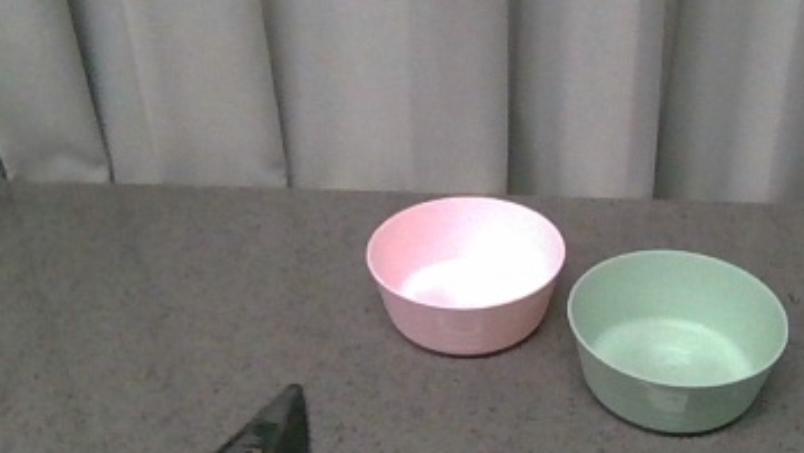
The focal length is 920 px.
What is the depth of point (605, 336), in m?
0.538
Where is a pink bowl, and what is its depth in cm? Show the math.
Location: (465, 267)
Edges: (373, 277), (554, 277)
Apparent size = 554 - 373 = 181 px
True size ≈ 11.2 cm
Distance = focal length × true size / apparent size = 920 × 11.2 / 181 = 56.9 cm
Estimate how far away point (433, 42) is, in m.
0.641
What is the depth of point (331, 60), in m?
0.667
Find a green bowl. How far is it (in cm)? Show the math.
Location: (681, 329)
Edges: (577, 342), (786, 342)
Apparent size = 786 - 577 = 209 px
True size ≈ 11.5 cm
Distance = focal length × true size / apparent size = 920 × 11.5 / 209 = 50.6 cm
